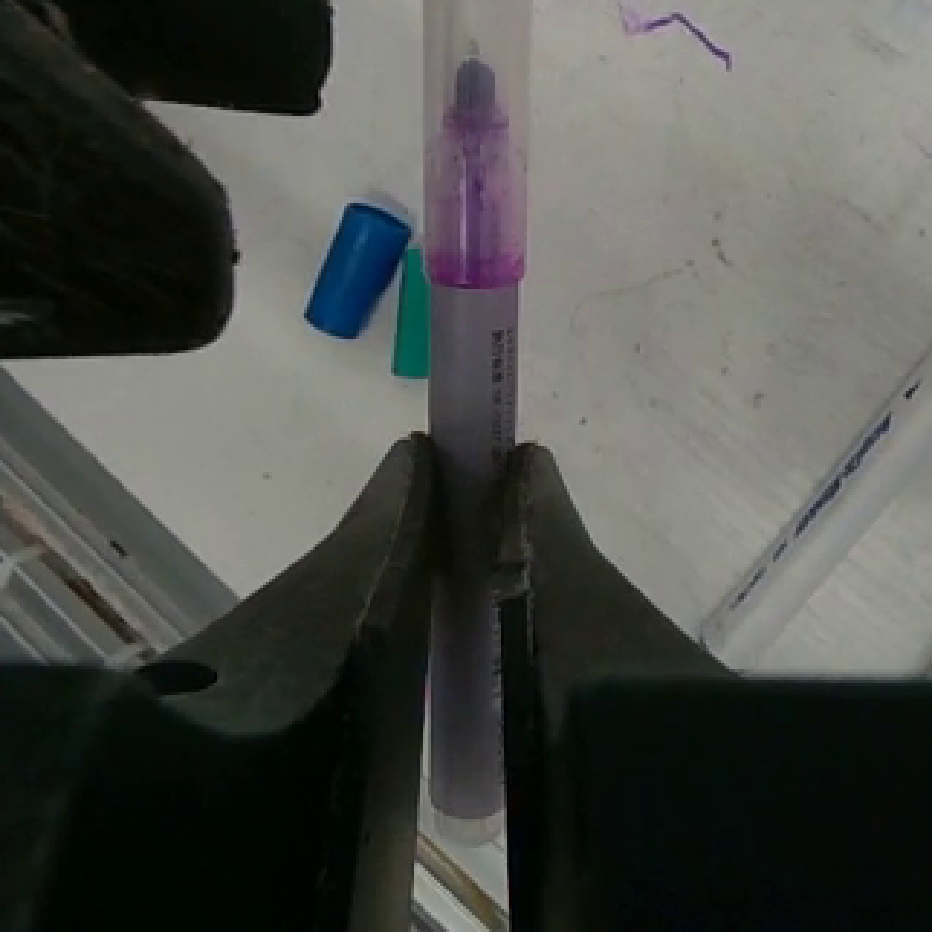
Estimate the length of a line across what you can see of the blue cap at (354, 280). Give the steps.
Real span ≈ 3.3 cm
Endpoints: (334, 333), (382, 209)
Span in the image = sqrt((382 - 334)^2 + (333 - 209)^2) = 133 px
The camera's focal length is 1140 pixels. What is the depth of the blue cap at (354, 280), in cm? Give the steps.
Depth = focal length * real span / span in the image = 1140 * 3.3 / 133 = 28.3 cm
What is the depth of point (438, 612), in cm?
14.1
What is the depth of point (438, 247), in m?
0.13
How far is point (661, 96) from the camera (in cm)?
25.3
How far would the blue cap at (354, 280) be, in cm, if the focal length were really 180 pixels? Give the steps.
Depth = focal length * real span / span in the image = 180 * 3.3 / 133 = 4.5 cm
